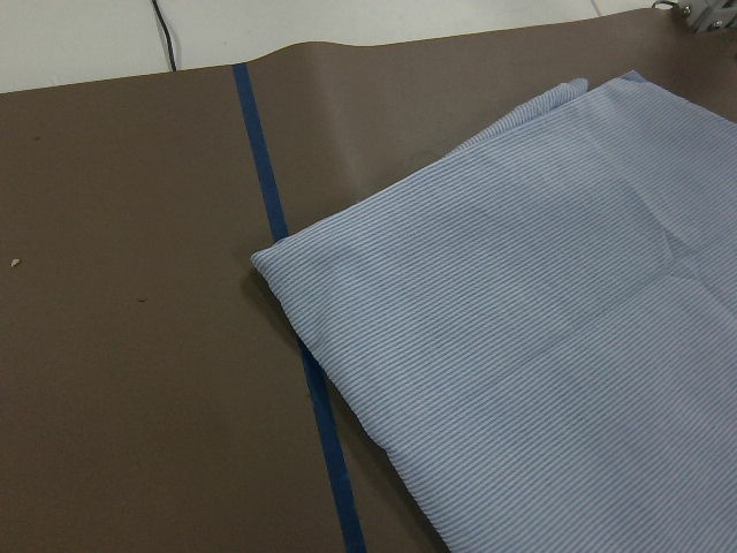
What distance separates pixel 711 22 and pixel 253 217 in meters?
0.399

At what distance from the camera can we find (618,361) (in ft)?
1.077

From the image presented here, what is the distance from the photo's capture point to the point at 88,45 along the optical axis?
0.494 metres

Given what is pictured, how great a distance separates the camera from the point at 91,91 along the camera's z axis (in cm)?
35.4

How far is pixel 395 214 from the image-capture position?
1.109 ft

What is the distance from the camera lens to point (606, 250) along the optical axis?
14.03 inches

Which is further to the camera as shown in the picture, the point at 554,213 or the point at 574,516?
the point at 554,213

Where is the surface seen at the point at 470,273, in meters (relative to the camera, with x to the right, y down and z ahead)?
(0.064, -0.004, 0.338)

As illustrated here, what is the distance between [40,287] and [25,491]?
10.9cm

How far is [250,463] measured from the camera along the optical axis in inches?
11.19

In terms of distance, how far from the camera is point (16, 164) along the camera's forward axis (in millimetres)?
329

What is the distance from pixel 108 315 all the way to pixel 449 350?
7.75 inches

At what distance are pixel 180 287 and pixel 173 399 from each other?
6.5 centimetres

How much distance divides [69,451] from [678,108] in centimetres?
46.9

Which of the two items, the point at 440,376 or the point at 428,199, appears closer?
the point at 440,376

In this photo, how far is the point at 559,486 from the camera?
0.970 ft

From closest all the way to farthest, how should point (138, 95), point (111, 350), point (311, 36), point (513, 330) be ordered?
point (111, 350), point (513, 330), point (138, 95), point (311, 36)

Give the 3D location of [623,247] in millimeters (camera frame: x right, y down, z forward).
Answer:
(170, -22, 359)

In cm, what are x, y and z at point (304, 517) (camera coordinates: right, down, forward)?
(-3.3, 12.4, 27.8)

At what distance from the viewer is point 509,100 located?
39.6 cm

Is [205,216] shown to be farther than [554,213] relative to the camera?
No

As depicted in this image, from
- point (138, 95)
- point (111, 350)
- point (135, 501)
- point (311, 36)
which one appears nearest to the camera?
point (135, 501)

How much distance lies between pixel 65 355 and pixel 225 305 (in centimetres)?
8.9
